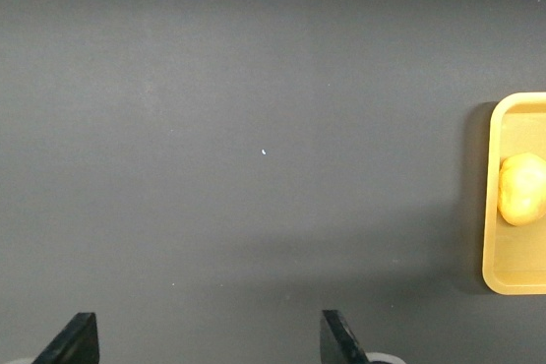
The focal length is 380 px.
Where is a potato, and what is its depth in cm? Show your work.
Location: (522, 188)
Edge pixels: (521, 153), (521, 225)
Apparent size = 225 - 153 = 72 px
Physical size: about 9.2 cm
Depth = focal length * physical size / apparent size = 380 * 9.2 / 72 = 48.6 cm
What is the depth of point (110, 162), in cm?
50.9
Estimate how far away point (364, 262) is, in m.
0.53
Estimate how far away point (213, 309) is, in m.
0.53
